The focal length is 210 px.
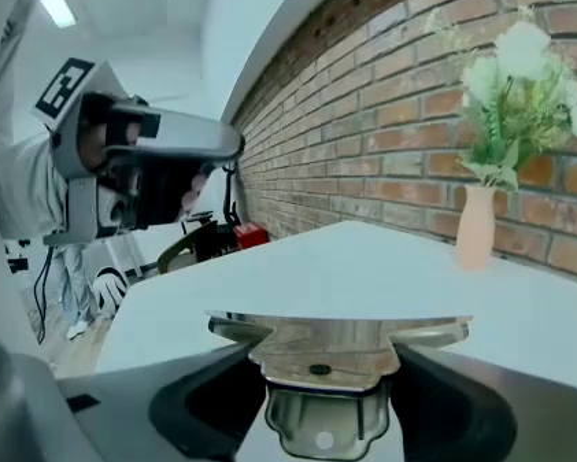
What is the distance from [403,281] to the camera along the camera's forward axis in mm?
261

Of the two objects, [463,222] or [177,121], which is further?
[463,222]

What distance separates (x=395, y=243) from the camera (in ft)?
1.268

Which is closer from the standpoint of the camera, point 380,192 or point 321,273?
point 321,273

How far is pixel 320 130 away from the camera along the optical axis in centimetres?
64.6

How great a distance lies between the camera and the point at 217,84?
1409 mm

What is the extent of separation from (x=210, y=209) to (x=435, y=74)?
2.603 m

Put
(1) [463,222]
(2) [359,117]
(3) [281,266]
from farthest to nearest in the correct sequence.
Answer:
(2) [359,117] > (3) [281,266] > (1) [463,222]

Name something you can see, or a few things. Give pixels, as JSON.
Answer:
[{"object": "clip", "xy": [335, 355]}]

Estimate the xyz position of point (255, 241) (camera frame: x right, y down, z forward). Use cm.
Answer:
(-23.8, 7.8, 151.2)

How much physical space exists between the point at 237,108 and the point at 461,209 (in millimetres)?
1572

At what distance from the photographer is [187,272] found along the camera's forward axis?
1.394 ft

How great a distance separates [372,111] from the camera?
0.431 metres

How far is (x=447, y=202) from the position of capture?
1.034ft

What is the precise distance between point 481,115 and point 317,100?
56.7cm

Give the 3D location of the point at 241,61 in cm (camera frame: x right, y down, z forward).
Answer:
(-24.5, -77.3, 81.8)

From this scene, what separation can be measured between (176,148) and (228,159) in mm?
39

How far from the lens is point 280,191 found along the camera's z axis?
110.4 centimetres
